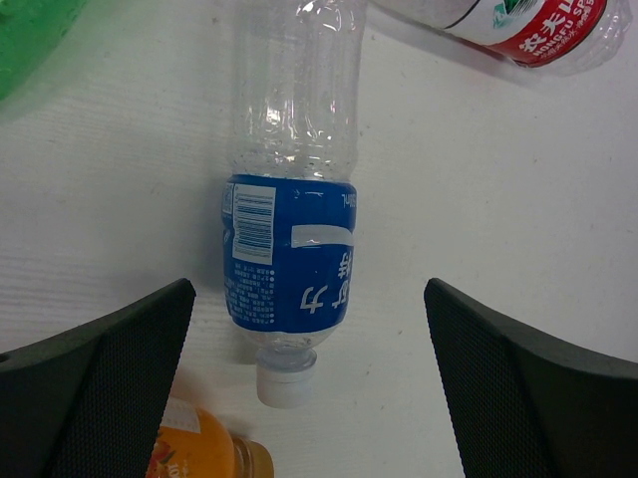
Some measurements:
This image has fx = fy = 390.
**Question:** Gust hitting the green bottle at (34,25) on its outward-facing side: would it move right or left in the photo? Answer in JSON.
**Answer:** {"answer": "right"}

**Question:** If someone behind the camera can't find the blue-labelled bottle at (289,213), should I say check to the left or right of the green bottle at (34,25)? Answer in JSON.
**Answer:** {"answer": "right"}

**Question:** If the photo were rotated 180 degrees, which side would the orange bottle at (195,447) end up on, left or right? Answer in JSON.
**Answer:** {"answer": "right"}

